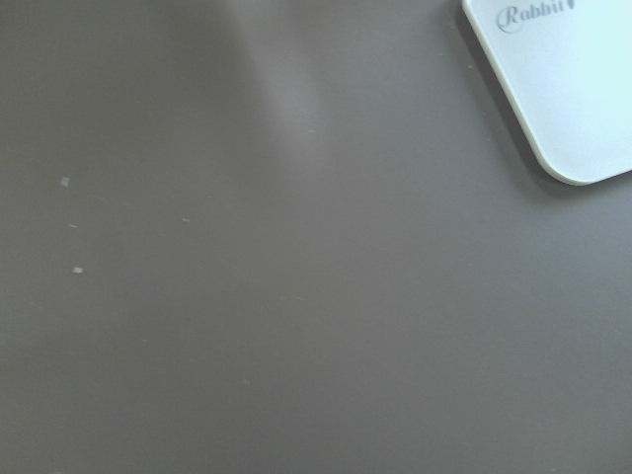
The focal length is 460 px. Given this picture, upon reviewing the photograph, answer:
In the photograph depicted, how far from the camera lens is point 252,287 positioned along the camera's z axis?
33.1 cm

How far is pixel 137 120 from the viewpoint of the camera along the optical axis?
36.1cm

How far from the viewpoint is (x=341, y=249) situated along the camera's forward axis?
34.4 centimetres

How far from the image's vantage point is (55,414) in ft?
0.972

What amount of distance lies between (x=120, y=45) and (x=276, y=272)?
0.756 feet

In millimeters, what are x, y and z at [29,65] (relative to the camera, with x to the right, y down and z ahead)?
(-231, -140, 367)

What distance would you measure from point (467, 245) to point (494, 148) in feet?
0.293

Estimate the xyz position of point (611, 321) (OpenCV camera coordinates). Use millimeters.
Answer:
(222, 62, 345)

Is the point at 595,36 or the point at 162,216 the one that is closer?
the point at 162,216

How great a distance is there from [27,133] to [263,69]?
0.623 ft

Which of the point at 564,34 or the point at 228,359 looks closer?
the point at 228,359

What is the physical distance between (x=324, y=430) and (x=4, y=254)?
254 millimetres

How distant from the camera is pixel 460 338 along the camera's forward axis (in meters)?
0.332

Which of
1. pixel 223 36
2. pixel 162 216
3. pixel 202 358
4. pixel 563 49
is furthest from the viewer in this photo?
pixel 563 49

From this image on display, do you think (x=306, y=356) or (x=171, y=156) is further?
(x=171, y=156)

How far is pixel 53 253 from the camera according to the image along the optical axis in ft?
1.069

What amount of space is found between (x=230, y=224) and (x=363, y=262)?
10.3 cm

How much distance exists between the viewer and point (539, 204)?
0.368 meters

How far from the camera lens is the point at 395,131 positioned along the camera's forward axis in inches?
14.83

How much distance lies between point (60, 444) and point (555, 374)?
1.111 ft

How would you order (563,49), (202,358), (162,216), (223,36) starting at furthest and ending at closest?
1. (563,49)
2. (223,36)
3. (162,216)
4. (202,358)

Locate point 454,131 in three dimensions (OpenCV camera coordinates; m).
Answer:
(0.115, -0.089, 0.381)

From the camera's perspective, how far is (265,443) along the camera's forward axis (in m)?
0.301
